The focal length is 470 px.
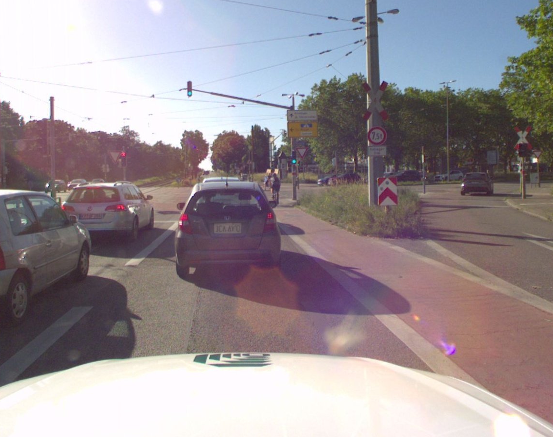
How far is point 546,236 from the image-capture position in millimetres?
12599

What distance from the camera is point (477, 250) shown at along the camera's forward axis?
1028 cm

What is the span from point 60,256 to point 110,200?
5022mm

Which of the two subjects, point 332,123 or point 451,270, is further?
point 332,123

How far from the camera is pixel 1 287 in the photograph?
4.52 metres

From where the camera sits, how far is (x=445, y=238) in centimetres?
1225

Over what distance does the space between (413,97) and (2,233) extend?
269ft

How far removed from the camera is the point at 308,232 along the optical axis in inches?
529

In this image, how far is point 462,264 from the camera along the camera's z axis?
8.64 m

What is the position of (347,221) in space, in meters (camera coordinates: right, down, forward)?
(2.07, 0.04, 14.64)

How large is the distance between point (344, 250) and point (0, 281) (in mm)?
6997

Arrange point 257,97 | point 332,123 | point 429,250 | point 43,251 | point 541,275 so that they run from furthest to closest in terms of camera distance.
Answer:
point 332,123, point 257,97, point 429,250, point 541,275, point 43,251

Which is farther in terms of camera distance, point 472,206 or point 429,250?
point 472,206

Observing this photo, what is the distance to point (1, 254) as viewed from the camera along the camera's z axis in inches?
179

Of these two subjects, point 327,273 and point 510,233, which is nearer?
point 327,273

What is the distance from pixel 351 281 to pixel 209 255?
2.14 m

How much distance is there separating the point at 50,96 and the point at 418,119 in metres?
75.1

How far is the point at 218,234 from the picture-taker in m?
6.95

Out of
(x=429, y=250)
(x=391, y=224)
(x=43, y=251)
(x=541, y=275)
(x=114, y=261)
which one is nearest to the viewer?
(x=43, y=251)

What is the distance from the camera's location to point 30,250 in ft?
16.3

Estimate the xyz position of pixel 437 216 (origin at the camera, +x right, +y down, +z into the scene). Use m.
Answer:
(5.83, -0.15, 18.23)

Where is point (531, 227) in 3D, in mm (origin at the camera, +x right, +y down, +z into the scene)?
(7293, 199, 14619)

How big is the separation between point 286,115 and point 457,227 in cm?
1688
